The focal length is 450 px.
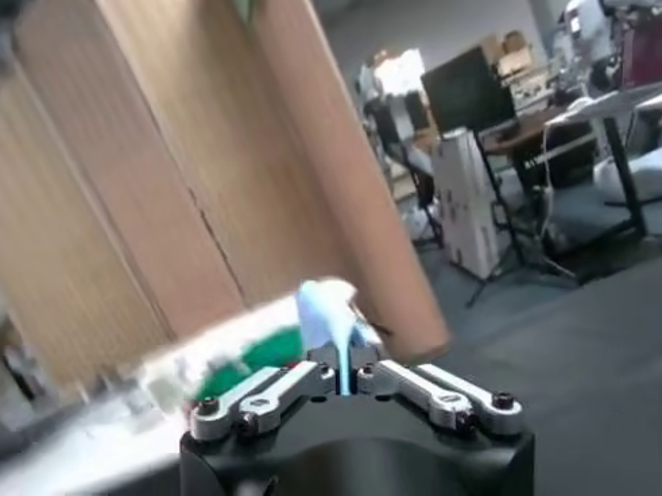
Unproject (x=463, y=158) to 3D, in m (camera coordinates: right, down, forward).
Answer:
(0.726, -0.492, 2.441)

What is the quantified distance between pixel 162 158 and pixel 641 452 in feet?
5.444

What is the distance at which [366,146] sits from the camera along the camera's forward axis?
4.694 ft

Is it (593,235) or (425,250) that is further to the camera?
(425,250)

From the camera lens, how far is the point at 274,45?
5.338 feet

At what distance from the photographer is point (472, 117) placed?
215.3 centimetres

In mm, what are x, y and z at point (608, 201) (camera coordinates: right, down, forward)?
(1840, -307, 2938)

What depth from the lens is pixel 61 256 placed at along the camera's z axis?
183.8 centimetres

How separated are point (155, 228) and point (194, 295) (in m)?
0.328

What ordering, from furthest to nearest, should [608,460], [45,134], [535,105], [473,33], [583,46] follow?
1. [473,33]
2. [535,105]
3. [583,46]
4. [45,134]
5. [608,460]

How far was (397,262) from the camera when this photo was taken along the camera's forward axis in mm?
1660

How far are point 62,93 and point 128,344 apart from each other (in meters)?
1.086

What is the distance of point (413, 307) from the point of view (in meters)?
1.740

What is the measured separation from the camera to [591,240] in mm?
2424

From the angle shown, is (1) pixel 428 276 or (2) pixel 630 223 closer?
(2) pixel 630 223

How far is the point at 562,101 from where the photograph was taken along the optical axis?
2946 mm

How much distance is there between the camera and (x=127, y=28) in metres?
1.553

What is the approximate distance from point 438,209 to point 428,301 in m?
1.788

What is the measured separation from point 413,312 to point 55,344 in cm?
149.4

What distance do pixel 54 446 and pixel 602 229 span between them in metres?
2.854

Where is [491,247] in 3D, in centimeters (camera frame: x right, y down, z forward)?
(93.3, -0.4, 258.4)

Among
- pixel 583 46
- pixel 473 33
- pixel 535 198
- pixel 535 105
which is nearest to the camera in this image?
pixel 535 198

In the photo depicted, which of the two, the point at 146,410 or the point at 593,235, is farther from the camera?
the point at 593,235
